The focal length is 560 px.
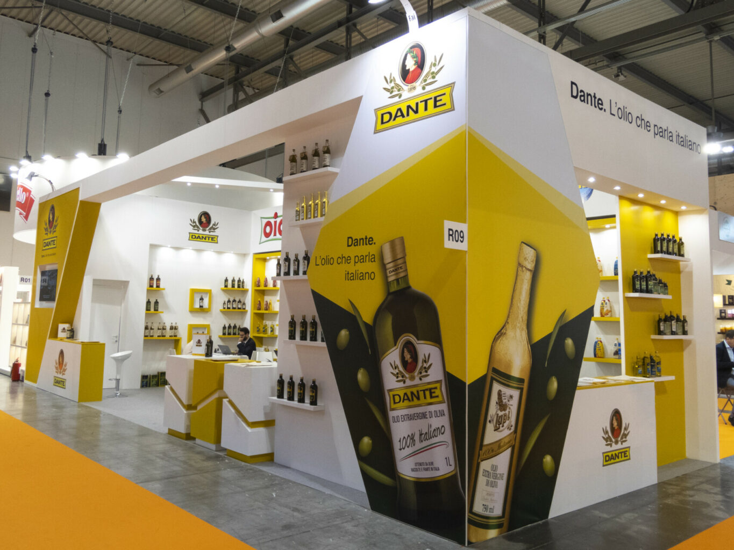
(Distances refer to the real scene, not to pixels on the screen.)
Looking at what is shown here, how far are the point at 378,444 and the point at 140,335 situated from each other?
7.19 m

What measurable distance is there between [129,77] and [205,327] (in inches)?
259

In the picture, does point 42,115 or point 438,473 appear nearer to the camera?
point 438,473

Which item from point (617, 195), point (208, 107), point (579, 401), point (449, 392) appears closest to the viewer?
point (449, 392)

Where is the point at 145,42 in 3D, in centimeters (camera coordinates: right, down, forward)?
(-476, -501, 1202)

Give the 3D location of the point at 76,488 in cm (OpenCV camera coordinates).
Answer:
(-216, 159, 415)

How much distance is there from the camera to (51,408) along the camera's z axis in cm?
753

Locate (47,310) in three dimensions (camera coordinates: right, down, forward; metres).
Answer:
(-5.46, 0.60, 9.53)

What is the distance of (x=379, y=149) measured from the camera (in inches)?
161

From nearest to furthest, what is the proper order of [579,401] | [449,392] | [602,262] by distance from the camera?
[449,392] → [579,401] → [602,262]

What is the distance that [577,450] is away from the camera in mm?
4077

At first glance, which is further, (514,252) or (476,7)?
(476,7)

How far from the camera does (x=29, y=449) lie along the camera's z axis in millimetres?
5232

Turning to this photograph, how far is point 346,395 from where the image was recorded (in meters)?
4.21

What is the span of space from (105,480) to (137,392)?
5.31 m

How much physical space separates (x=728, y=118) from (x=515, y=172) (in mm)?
11540

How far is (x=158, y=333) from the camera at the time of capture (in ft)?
33.4

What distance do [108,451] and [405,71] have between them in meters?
4.35

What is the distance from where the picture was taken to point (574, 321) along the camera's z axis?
4073 millimetres

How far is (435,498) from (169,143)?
16.6 feet

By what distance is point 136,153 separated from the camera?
1307cm

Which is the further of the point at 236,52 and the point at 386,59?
the point at 236,52

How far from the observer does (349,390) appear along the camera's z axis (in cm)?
418
